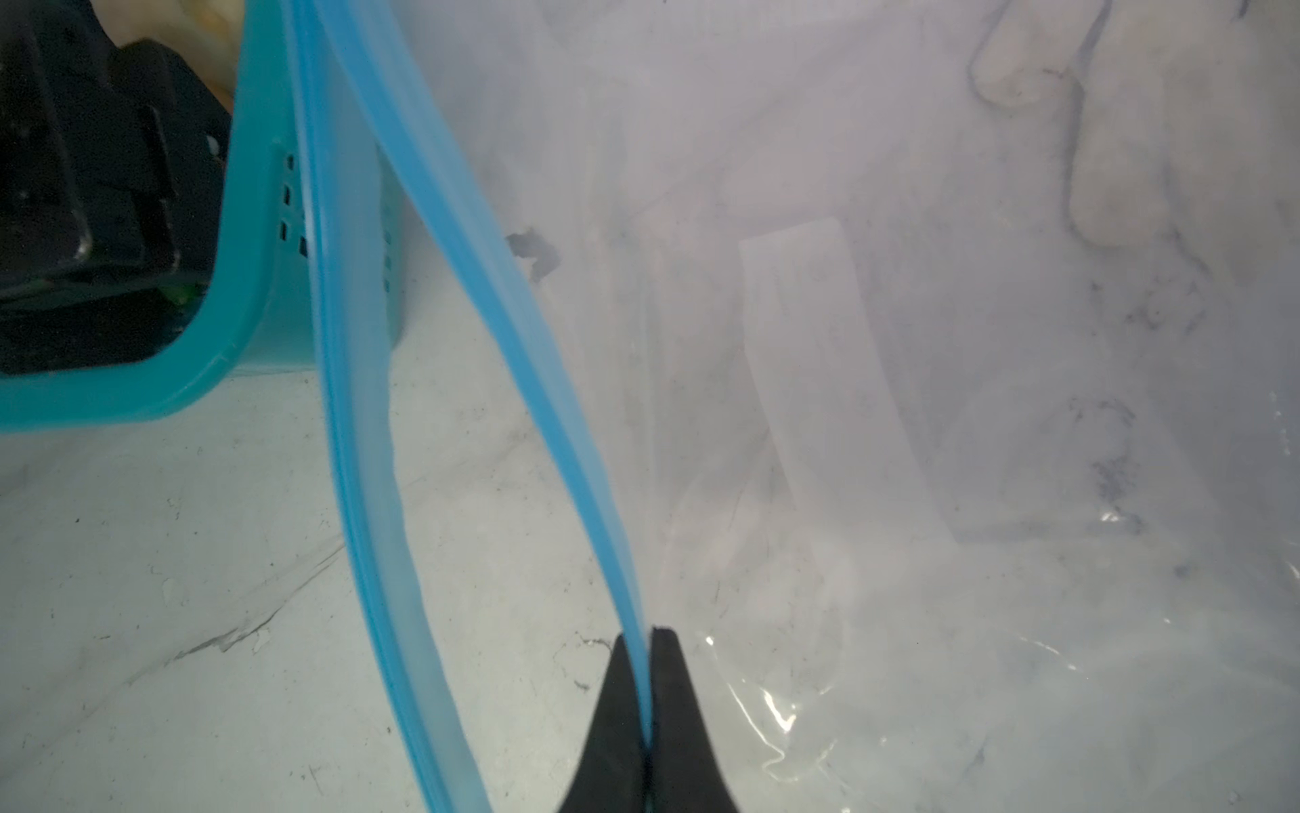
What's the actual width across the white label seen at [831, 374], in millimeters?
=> Best guess: 51 millimeters.
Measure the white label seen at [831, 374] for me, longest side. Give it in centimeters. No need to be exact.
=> I'd say 12 centimeters.
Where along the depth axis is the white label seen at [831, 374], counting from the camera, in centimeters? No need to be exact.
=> Its depth is about 19 centimeters.
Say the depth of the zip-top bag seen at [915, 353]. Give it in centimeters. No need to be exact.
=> Roughly 19 centimeters from the viewpoint.
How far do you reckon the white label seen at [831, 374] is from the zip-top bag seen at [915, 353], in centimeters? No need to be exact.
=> Best guess: 3 centimeters.
